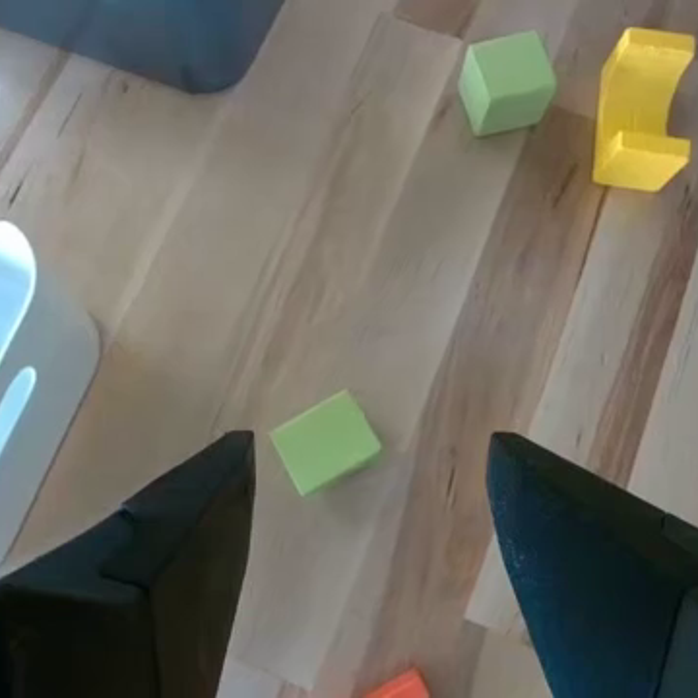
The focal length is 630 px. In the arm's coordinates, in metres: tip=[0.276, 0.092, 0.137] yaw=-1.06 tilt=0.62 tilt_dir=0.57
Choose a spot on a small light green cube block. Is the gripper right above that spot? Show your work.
Small light green cube block: at (326, 443)
Going straight down, the gripper lands at: (367, 501)
Gap right in the picture ~ -0.016 m
Gap up in the picture ~ 0.021 m
Picture right, in the arm's axes = (cos(yaw), sin(yaw)) = (cos(-1.06), sin(-1.06)) = (0.489, -0.872)
Picture up, in the arm's axes = (-sin(yaw), cos(yaw)) = (0.872, 0.489)
Move = gap right * picture right + gap up * picture up = -0.016 * (0.489, -0.872) + 0.021 * (0.872, 0.489) = (0.010, 0.024) m
Goal = tip + move = (0.276, 0.092) + (0.010, 0.024) = (0.286, 0.116) m
Length of the move = sqrt(0.010**2 + 0.024**2) = 0.026 m
Lined up (within 0.02 m)? 0.026 >= 0.02, so no
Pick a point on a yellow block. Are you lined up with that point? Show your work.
Yellow block: at (640, 156)
Going straight down, the gripper lands at: (367, 501)
Gap right in the picture ~ 0.117 m
Gap up in the picture ~ 0.140 m
Picture right, in the arm's axes = (cos(yaw), sin(yaw)) = (cos(-1.06), sin(-1.06)) = (0.489, -0.872)
Picture up, in the arm's axes = (-sin(yaw), cos(yaw)) = (0.872, 0.489)
Move = gap right * picture right + gap up * picture up = 0.117 * (0.489, -0.872) + 0.140 * (0.872, 0.489) = (0.179, -0.034) m
Goal = tip + move = (0.276, 0.092) + (0.179, -0.034) = (0.455, 0.058) m
Length of the move = sqrt(0.179**2 + (-0.034)**2) = 0.182 m
Lined up (within 0.02 m)? 0.182 >= 0.02, so no
